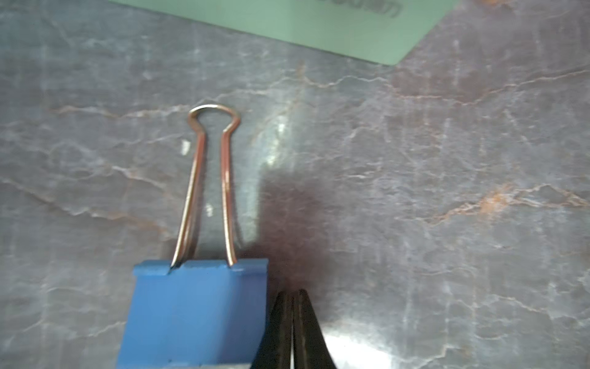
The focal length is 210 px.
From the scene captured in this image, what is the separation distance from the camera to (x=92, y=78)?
0.094m

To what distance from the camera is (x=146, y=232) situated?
9.4cm

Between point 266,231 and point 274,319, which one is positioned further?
point 266,231

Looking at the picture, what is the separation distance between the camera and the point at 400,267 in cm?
10.2

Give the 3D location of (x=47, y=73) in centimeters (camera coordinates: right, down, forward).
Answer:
(-11.0, -4.6, 9.2)

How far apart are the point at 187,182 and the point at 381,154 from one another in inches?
3.70

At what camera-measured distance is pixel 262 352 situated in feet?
0.202

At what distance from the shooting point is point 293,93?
0.100 meters

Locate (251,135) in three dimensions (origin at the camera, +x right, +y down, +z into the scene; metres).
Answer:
(-0.020, -0.021, 0.098)

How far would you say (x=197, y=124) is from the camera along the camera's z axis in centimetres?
9.6

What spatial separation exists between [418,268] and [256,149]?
9.7 cm

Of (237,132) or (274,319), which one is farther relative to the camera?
(237,132)

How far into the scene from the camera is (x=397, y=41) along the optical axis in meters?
0.087

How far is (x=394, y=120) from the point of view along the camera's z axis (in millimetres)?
103

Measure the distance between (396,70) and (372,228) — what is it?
75 millimetres

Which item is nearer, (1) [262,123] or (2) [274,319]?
(2) [274,319]

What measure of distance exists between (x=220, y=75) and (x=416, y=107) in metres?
0.097

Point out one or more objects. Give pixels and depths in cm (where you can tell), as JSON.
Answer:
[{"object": "blue clip", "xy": [198, 312]}, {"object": "table", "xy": [415, 192], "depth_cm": 10.3}]
